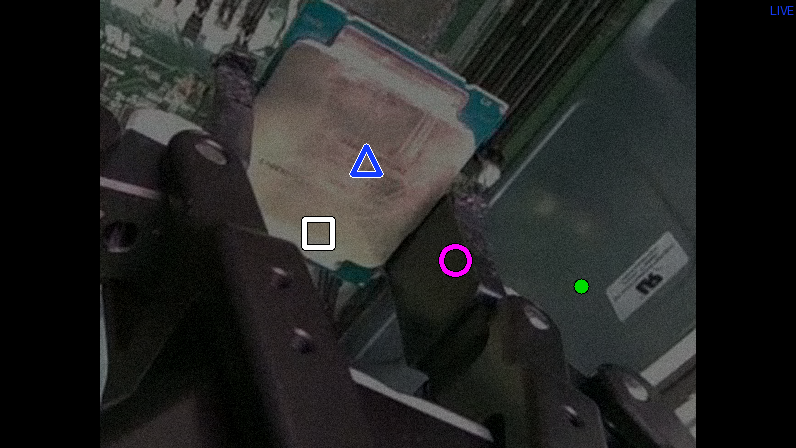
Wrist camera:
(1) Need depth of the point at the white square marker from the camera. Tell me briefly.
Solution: 15.0 cm, roughly.
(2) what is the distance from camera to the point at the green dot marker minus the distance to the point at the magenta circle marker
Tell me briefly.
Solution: 13.6 cm.
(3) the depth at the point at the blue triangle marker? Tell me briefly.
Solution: Somewhere near 14.2 cm.
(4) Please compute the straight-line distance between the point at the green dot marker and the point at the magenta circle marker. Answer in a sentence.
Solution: It comes to 14.8 cm.
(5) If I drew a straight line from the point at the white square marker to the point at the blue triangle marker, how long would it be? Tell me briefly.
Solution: 1.9 cm or so.
